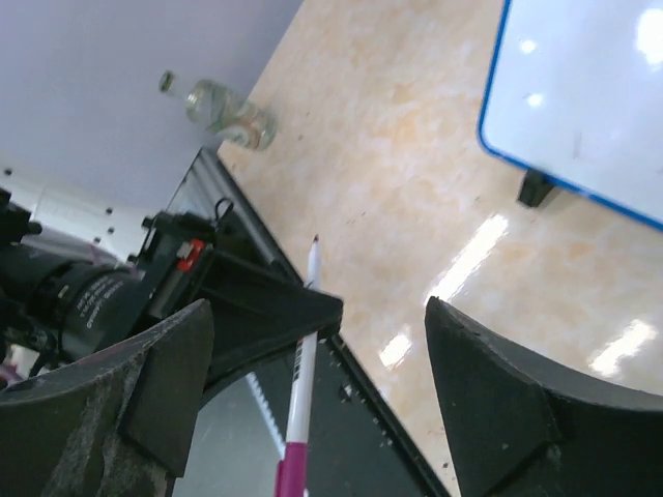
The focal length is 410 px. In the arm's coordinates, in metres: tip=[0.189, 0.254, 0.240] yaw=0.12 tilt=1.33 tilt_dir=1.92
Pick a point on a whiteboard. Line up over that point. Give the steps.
Whiteboard: pixel (572, 109)
Where the gripper would land: (524, 360)
Offset right in the image ~ 0.076 m
Offset up in the image ~ 0.156 m
Image right, in the arm's axes = (cos(yaw), sin(yaw)) = (cos(0.12), sin(0.12)) = (0.993, 0.120)
Image up, in the arm's axes = (-sin(yaw), cos(yaw)) = (-0.120, 0.993)
Move = offset right * image right + offset up * image up = 0.076 * (0.993, 0.120) + 0.156 * (-0.120, 0.993) = (0.057, 0.164) m
Target = tip + move = (0.189, 0.254) + (0.057, 0.164) = (0.246, 0.418) m
Distance to move = sqrt(0.057**2 + 0.164**2) = 0.174 m
Already lined up (within 0.02 m)? 0.174 >= 0.02, so no
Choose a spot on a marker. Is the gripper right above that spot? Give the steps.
Marker: pixel (291, 470)
Where the gripper would land: (524, 360)
Offset right in the image ~ -0.057 m
Offset up in the image ~ -0.063 m
Image right, in the arm's axes = (cos(yaw), sin(yaw)) = (cos(0.12), sin(0.12)) = (0.993, 0.120)
Image up, in the arm's axes = (-sin(yaw), cos(yaw)) = (-0.120, 0.993)
Move = offset right * image right + offset up * image up = -0.057 * (0.993, 0.120) + (-0.063) * (-0.120, 0.993) = (-0.049, -0.069) m
Target = tip + move = (0.189, 0.254) + (-0.049, -0.069) = (0.140, 0.185) m
Distance to move = sqrt((-0.049)**2 + (-0.069)**2) = 0.085 m
Lined up (within 0.02 m)? 0.085 >= 0.02, so no
